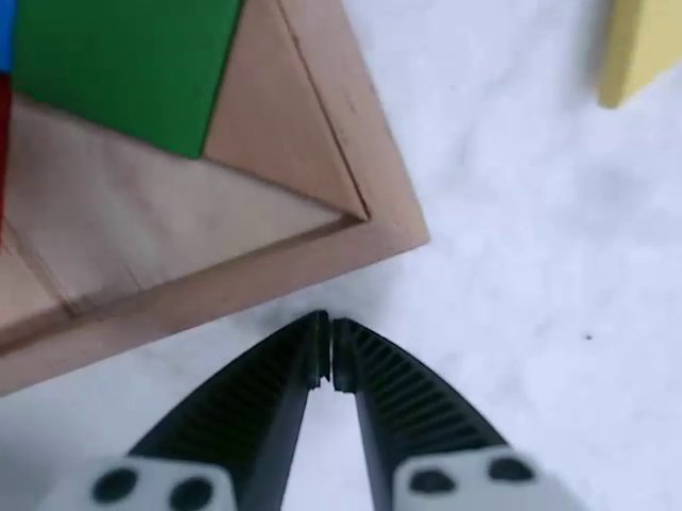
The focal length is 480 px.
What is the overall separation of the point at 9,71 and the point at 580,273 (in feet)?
0.416

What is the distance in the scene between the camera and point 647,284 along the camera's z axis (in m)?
0.111

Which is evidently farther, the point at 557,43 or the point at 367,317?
the point at 367,317

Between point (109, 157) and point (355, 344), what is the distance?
0.069 metres

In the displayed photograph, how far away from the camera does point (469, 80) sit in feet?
0.312

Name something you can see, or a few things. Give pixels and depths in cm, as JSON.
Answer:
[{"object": "yellow triangle", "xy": [639, 44], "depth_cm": 8.3}]

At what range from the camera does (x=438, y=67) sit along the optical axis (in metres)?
0.095

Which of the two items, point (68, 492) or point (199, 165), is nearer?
point (68, 492)

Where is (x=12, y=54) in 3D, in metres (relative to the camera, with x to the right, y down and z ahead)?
(-0.065, -0.038, 0.091)

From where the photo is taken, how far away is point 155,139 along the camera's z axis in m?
0.097

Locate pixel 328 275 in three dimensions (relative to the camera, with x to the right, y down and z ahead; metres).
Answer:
(-0.005, 0.004, 0.108)

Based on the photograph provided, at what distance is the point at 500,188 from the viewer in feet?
0.342

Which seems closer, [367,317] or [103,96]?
[103,96]

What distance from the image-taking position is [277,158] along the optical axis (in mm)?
101

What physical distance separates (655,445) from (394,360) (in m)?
0.083

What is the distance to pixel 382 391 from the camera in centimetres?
9.9

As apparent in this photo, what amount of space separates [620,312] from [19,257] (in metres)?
0.145

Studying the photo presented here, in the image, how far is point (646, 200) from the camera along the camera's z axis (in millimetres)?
102
